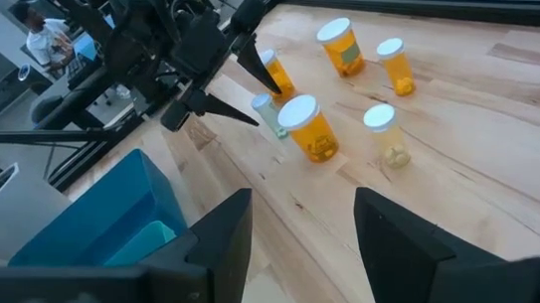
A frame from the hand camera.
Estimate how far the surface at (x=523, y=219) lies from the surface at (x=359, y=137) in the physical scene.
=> About 168 millimeters apart.
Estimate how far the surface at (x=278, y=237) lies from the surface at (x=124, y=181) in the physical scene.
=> About 301 millimeters apart.
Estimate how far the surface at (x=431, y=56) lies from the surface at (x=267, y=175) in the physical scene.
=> About 244 millimeters apart.
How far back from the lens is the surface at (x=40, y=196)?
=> That's 526 millimeters.
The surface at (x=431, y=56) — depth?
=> Somewhere near 382 millimeters.
